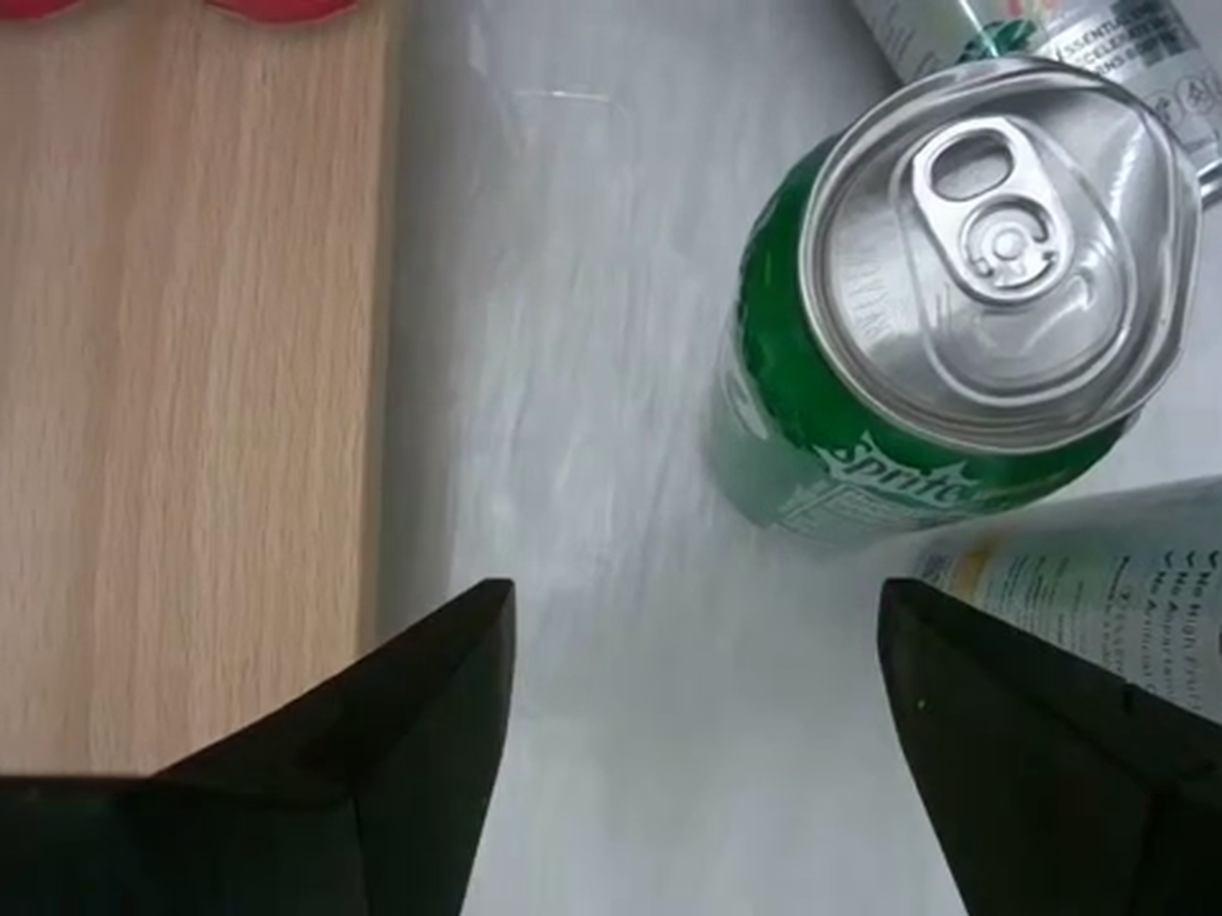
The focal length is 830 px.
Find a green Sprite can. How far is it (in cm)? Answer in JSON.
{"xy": [952, 348], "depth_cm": 10.3}
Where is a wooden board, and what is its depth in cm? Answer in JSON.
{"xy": [90, 215], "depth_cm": 19.5}
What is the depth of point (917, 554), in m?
0.221
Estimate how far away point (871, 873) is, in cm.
21.2
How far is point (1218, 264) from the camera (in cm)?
23.2
